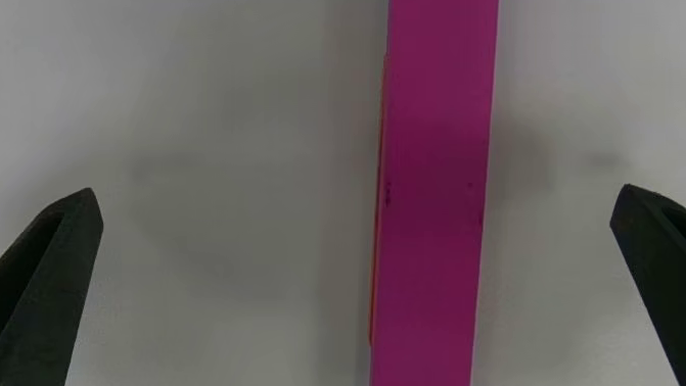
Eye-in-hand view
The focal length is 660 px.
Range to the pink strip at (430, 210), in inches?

4.9 in

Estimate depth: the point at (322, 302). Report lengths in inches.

5.6 in

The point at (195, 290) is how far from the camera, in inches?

5.5 in

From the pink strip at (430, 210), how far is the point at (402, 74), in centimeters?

2.6 cm

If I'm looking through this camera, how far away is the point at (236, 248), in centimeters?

14.0 cm

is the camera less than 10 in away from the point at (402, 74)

yes

